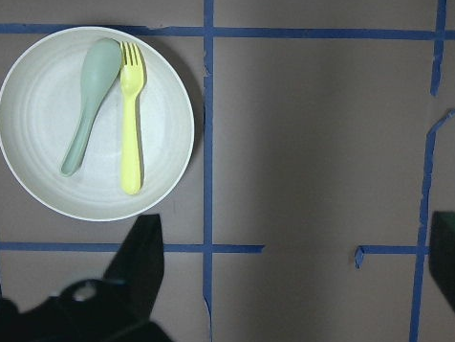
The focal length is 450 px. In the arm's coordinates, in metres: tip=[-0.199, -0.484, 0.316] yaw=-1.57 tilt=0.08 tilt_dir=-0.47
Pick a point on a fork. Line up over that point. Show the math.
Fork: at (133, 69)
Where the gripper would land: (270, 111)
Error right in the image ≈ -0.139 m
Error up in the image ≈ 0.047 m
Image right, in the arm's axes = (cos(yaw), sin(yaw)) = (cos(-1.57), sin(-1.57)) = (0.001, -1.000)
Image up, in the arm's axes = (-sin(yaw), cos(yaw)) = (1.000, 0.001)
Move = error right × image right + error up × image up = -0.139 × (0.001, -1.000) + 0.047 × (1.000, 0.001) = (0.047, 0.139) m
Goal = tip + move = (-0.199, -0.484) + (0.047, 0.139) = (-0.152, -0.345) m
Distance to move = √(0.047² + 0.139²) = 0.147 m
Lined up already (within 0.02 m)? 0.147 ≥ 0.02, so no
